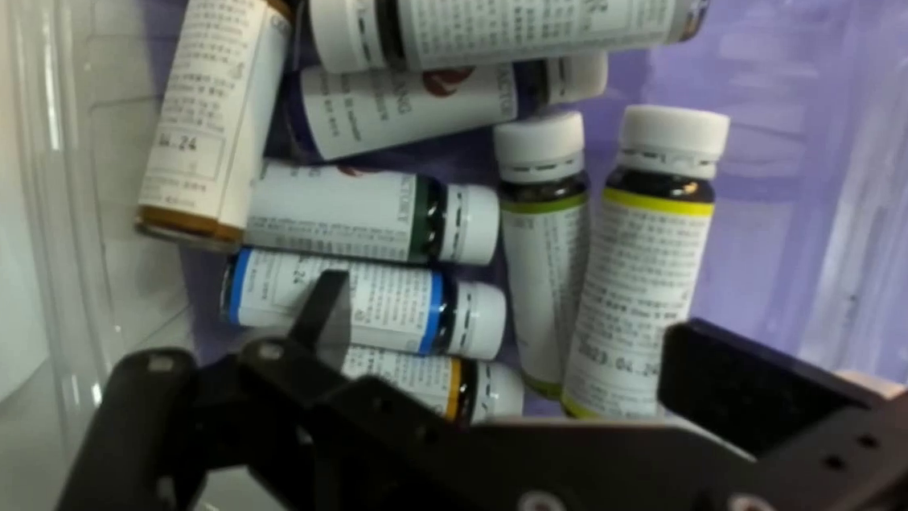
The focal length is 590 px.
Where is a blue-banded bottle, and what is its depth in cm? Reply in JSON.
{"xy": [389, 301], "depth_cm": 15.3}
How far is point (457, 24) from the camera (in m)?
0.12
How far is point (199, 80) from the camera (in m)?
0.12
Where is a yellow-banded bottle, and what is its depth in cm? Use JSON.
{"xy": [634, 278], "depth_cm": 13.6}
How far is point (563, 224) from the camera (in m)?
0.15
